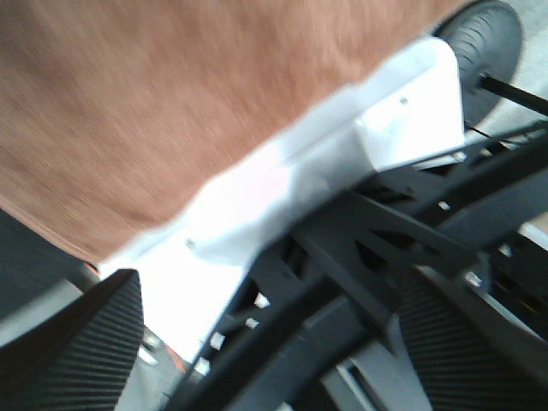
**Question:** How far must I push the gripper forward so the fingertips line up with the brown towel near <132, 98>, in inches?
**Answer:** about 2.8 in

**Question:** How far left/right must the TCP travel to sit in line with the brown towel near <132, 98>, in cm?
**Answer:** 5.5 cm to the left

